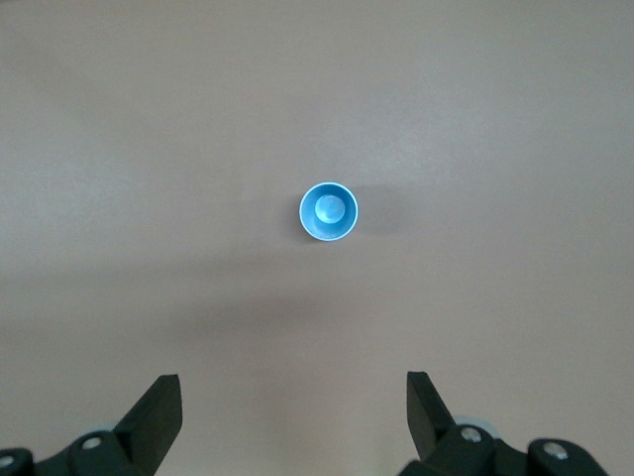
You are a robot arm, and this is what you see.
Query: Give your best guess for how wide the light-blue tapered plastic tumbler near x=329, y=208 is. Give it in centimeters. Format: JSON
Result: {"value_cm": 8.9}
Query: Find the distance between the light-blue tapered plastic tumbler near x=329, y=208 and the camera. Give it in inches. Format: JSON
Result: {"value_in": 24.4}
